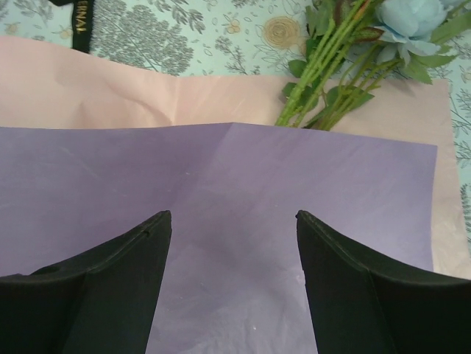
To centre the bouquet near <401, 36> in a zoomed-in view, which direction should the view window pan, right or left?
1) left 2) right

2)

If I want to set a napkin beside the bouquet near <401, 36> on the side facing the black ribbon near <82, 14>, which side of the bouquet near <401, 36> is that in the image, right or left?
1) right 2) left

2)

